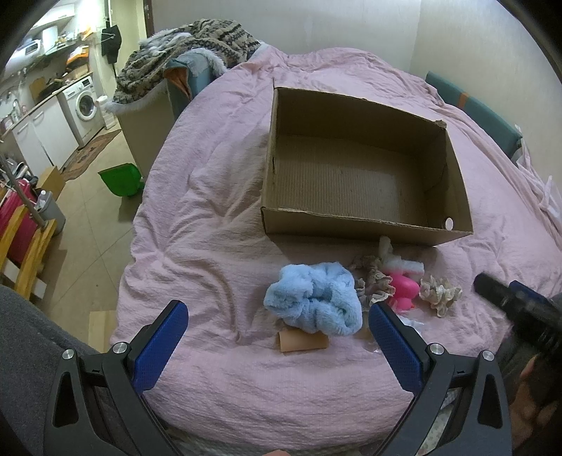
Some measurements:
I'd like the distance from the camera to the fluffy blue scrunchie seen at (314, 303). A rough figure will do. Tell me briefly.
The camera is 197mm from the fluffy blue scrunchie seen at (314, 303).
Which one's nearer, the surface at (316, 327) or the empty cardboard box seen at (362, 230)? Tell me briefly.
The closer one is the surface at (316, 327).
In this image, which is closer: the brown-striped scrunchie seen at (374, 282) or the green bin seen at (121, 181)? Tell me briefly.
The brown-striped scrunchie is closer to the camera.
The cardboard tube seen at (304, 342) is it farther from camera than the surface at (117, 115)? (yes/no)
No
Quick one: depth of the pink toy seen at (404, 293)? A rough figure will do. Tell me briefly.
Roughly 212mm.
